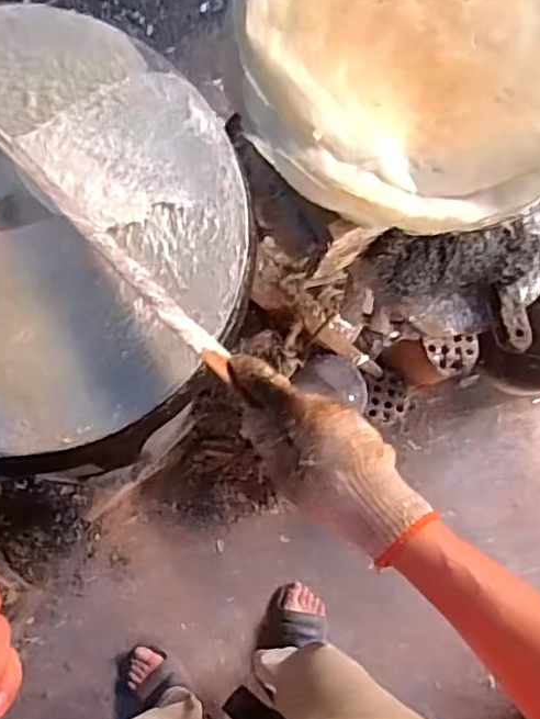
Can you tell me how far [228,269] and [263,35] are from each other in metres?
0.26

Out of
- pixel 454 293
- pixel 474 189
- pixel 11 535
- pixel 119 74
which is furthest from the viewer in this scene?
pixel 11 535

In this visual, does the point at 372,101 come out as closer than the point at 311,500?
No

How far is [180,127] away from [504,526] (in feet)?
3.82

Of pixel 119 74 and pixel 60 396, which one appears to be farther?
pixel 119 74

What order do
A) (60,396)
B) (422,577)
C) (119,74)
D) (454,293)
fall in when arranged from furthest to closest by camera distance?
(454,293) → (119,74) → (60,396) → (422,577)

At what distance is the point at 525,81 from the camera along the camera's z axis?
0.67m

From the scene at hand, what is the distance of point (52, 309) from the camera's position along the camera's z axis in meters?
0.48

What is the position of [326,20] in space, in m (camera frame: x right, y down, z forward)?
(0.049, -0.314, 0.642)

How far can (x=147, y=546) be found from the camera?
1.23 m

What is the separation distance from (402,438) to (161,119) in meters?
0.97

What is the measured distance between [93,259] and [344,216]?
0.26m

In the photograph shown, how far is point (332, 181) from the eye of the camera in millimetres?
596

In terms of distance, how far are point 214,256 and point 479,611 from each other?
322 millimetres

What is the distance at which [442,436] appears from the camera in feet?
4.54

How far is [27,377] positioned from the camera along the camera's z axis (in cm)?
46.3

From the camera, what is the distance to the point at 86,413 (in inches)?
18.21

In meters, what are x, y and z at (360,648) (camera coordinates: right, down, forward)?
(0.189, 0.610, 1.272)

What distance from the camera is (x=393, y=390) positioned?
43.49 inches

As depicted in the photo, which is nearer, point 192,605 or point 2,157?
point 2,157

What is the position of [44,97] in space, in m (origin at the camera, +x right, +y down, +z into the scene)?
(-0.184, -0.208, 0.516)

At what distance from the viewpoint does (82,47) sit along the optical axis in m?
0.54

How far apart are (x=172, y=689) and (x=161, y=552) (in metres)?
0.27
